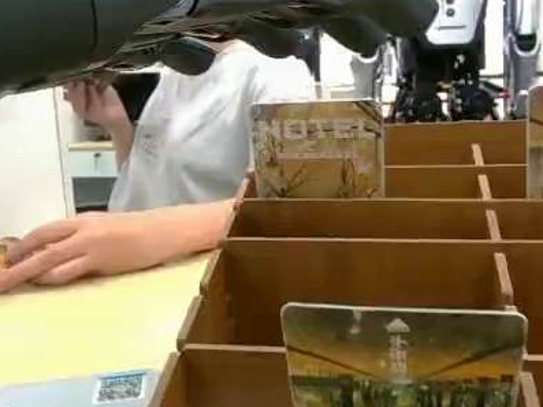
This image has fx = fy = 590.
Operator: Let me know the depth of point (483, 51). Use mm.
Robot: 1849
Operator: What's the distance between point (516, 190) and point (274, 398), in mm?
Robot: 130
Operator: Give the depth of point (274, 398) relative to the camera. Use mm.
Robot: 172
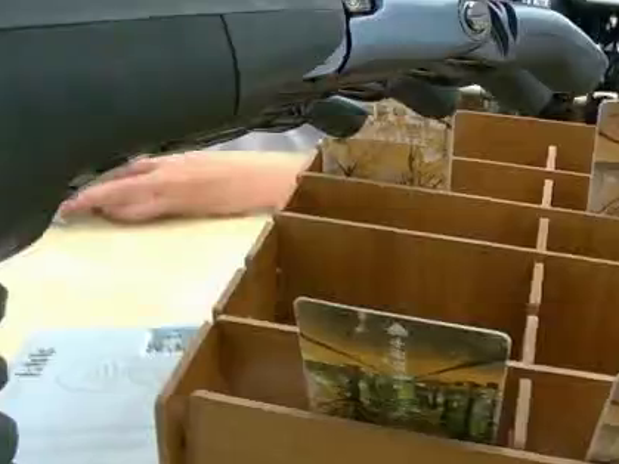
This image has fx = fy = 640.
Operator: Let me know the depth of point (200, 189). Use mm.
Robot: 572
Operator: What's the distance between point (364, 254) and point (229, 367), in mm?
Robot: 60
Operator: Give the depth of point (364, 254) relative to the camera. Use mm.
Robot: 229
